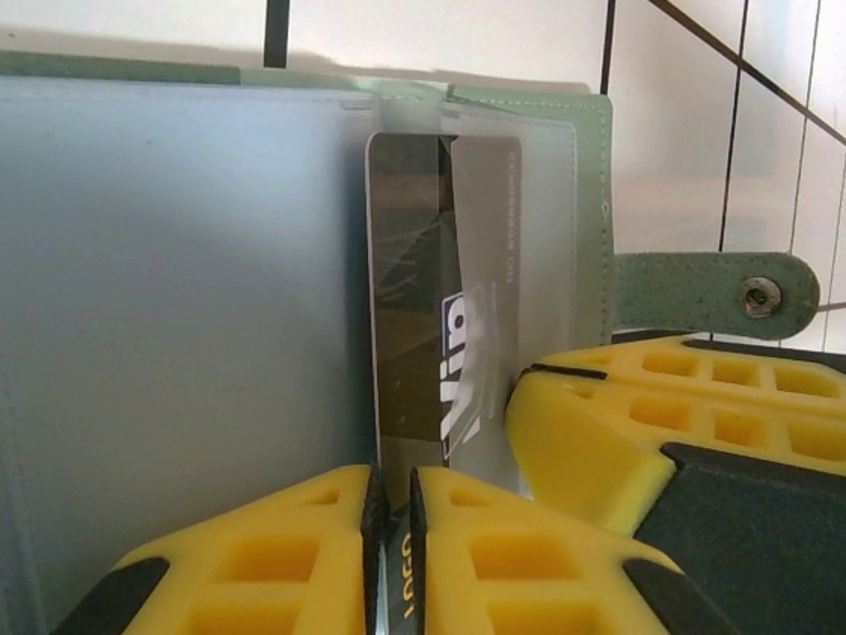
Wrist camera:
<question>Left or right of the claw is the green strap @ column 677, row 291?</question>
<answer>Confirmed: right.</answer>
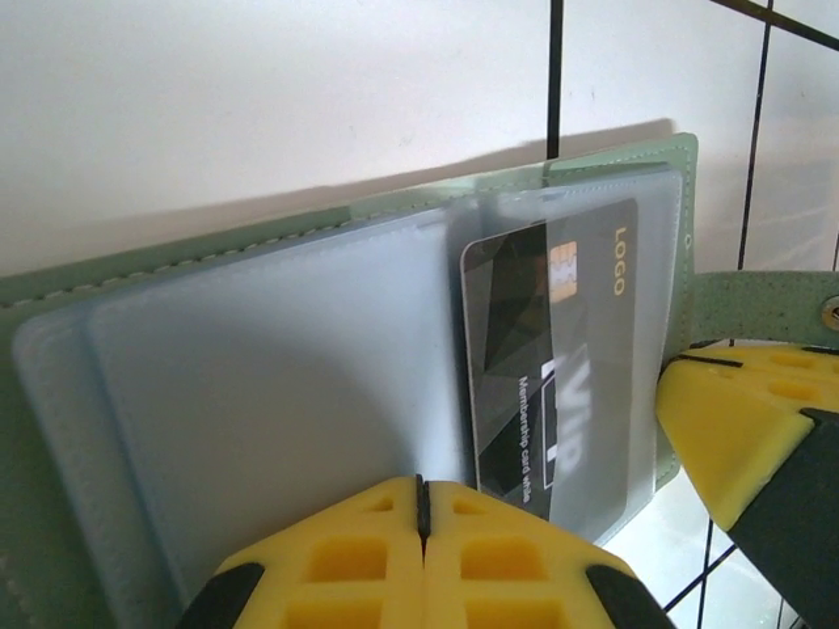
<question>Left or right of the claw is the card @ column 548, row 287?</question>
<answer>Confirmed: right.</answer>
